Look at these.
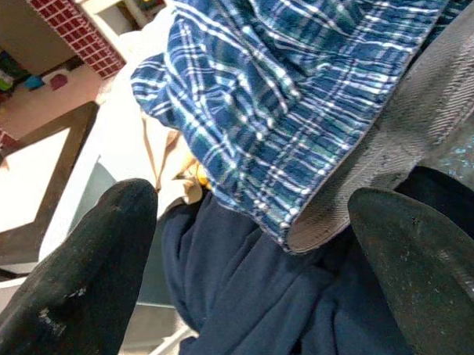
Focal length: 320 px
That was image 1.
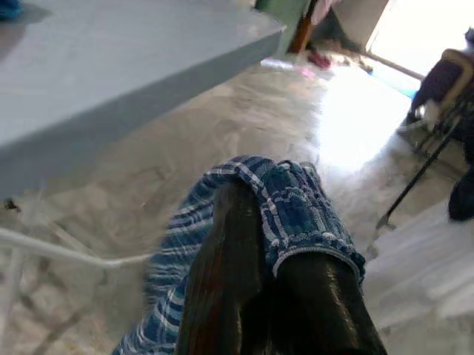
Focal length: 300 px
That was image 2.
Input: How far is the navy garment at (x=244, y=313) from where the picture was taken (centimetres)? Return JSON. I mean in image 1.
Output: {"answer_cm": 19.4}
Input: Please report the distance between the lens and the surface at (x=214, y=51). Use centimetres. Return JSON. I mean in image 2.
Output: {"answer_cm": 37.0}
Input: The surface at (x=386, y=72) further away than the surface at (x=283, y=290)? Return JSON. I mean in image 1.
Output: {"answer": false}
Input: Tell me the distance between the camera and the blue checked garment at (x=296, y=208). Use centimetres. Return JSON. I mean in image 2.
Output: {"answer_cm": 7.0}
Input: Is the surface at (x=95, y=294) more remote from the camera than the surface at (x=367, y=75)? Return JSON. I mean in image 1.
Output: {"answer": false}
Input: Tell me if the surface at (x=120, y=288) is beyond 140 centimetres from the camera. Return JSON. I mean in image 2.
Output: {"answer": false}
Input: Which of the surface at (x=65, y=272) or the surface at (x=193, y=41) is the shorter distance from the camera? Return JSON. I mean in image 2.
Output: {"answer": "surface at (x=193, y=41)"}
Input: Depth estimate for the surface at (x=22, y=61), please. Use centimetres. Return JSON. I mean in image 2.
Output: {"answer_cm": 25.1}
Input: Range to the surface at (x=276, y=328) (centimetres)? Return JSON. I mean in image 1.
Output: {"answer_cm": 17.8}
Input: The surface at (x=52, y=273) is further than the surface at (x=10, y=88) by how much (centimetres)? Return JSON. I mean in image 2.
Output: {"answer_cm": 63.0}
